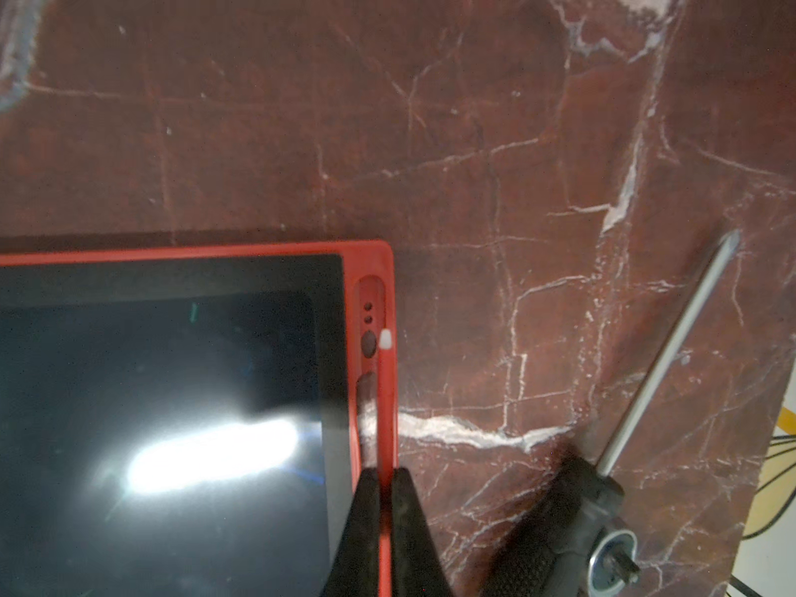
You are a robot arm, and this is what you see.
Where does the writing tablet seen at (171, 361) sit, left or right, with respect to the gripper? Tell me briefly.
Left, judging by the image.
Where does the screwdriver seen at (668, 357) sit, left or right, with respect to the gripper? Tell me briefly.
Right, judging by the image.
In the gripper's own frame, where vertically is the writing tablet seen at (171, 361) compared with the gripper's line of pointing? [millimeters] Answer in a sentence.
I'd say 29 mm up.
